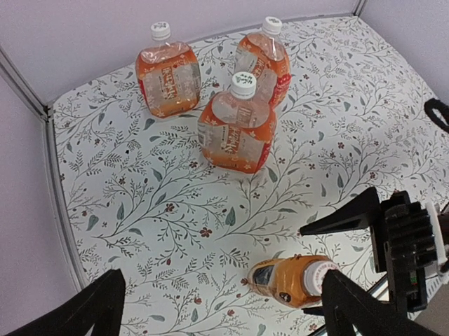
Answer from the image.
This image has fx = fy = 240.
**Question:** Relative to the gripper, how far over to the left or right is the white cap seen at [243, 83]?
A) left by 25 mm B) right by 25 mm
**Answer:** B)

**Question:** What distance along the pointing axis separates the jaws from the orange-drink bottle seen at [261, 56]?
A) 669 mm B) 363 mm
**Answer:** B)

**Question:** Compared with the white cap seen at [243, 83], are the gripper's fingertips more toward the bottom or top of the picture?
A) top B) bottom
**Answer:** B)

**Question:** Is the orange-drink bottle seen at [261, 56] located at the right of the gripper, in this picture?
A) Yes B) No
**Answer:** A)

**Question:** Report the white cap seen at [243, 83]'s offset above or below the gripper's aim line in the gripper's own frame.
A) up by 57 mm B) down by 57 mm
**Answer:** A)

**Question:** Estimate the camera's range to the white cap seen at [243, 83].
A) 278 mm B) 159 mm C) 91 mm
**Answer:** A)

